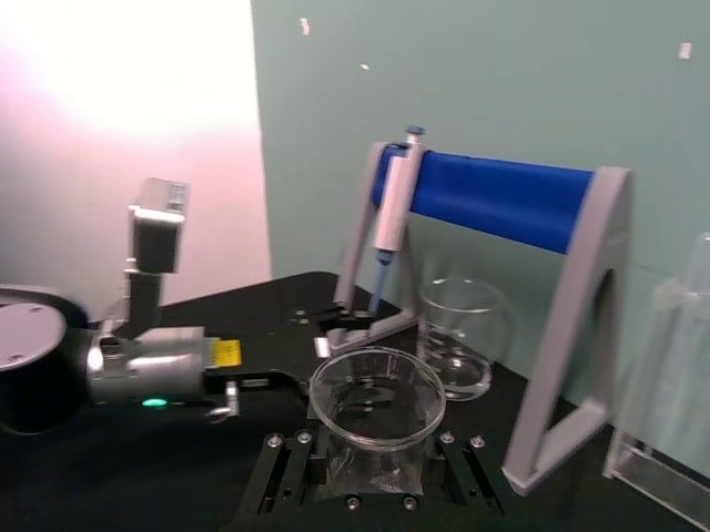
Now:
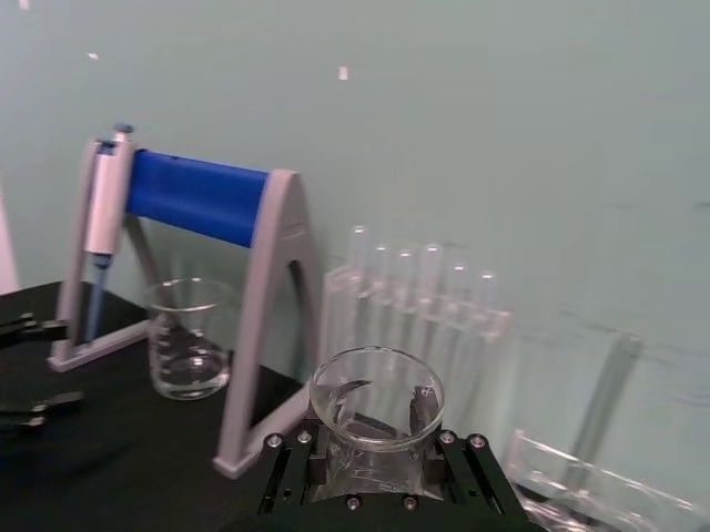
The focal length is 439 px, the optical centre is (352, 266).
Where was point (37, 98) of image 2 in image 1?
[308, 111]
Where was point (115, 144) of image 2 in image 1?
[408, 146]
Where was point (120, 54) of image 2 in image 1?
[394, 63]
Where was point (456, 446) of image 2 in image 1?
on the gripper
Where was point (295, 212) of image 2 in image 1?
[622, 214]
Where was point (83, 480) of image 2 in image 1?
hidden
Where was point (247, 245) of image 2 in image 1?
[561, 249]
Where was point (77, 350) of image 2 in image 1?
[346, 337]
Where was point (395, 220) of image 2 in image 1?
out of view
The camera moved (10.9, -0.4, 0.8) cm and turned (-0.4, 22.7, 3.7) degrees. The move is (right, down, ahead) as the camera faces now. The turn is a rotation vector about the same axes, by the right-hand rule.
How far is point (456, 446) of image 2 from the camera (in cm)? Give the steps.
Same point in image 1: it moves with the camera, so can't triangulate
Depth ≈ 13.9 cm
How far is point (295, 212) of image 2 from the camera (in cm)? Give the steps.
Same point in image 1: (622, 214)
Lens distortion: small
Corrected for the turn = (622, 214) rotated by (0.4, -22.7, -3.7) degrees = (418, 208)
Parallax in x = 418 − 295 = 123 px
Pixels from centre = 418 − 352 = 66 px
Depth = (focal length × move right − pixels from centre × move ahead) / parallax = (439 × 10.9 − 66 × 0.8) / 123 = (4785.1 − 52.8) / 123 = 4732.3 / 123 = 38.5 cm
